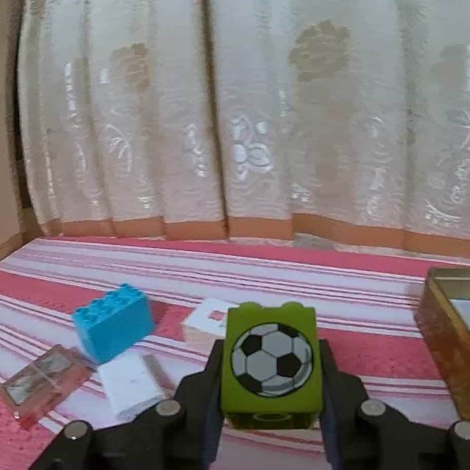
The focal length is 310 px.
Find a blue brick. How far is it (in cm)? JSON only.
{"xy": [114, 321], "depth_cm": 22.4}
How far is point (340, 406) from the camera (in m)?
0.079
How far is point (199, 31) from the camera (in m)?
0.286
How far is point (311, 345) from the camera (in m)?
0.099
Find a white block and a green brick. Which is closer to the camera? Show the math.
White block: at (131, 385), depth ≈ 17.9 cm
Green brick: at (267, 392), depth ≈ 8.9 cm
Compare the depths: 8.9 < 17.9
Answer: green brick
